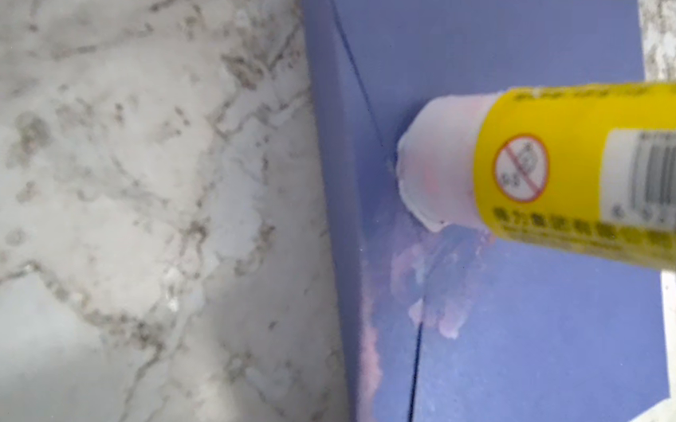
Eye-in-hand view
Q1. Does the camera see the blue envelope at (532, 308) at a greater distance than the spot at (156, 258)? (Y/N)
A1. Y

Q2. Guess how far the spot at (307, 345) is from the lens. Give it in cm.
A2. It's 9.5 centimetres away.

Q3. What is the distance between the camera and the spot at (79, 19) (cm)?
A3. 7.8 centimetres from the camera.

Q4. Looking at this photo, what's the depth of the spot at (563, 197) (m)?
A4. Its depth is about 0.068 metres.

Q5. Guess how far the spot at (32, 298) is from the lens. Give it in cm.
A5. 7.4 centimetres or so.

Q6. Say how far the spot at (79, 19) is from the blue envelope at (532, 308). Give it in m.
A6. Close to 0.102 metres.

